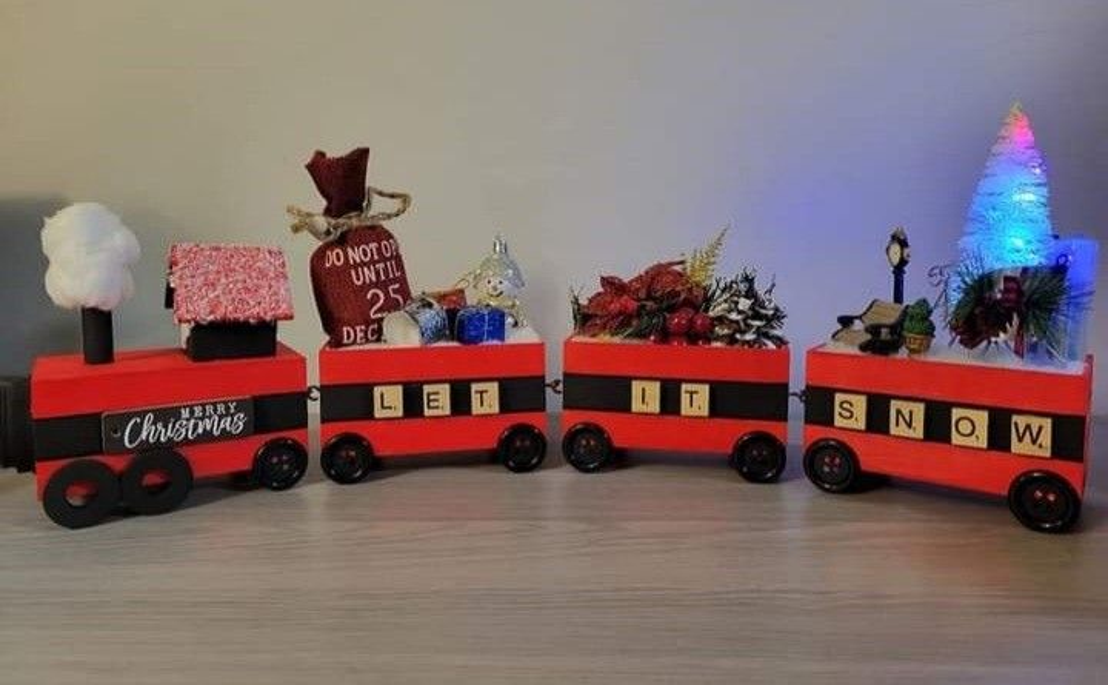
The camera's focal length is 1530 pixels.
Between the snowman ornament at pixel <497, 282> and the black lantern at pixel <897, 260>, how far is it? 24.9 centimetres.
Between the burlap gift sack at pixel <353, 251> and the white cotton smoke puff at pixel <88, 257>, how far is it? 15.8 centimetres.
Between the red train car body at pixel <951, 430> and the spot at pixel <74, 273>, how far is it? 50.5 centimetres.
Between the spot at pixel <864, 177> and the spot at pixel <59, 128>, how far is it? 56.0 centimetres.
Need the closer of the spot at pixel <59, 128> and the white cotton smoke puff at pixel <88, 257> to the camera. The white cotton smoke puff at pixel <88, 257>.
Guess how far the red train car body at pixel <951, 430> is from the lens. 86.5 centimetres.
